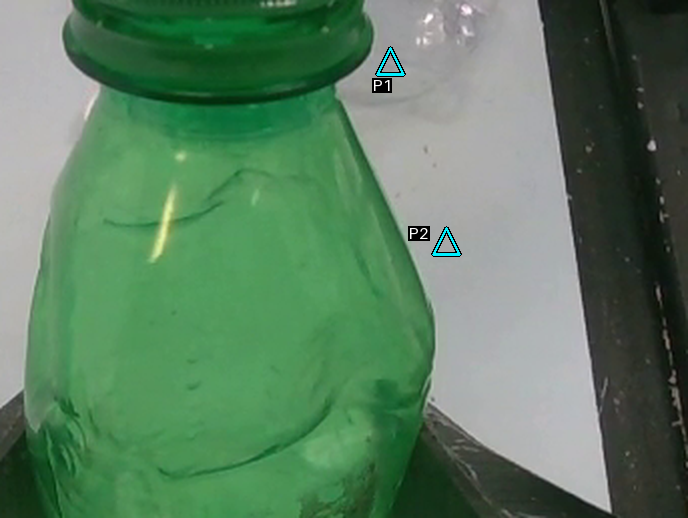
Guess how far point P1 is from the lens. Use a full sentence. Looking through the camera, point P1 is about 38.4 centimeters away.
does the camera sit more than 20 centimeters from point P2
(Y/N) Y
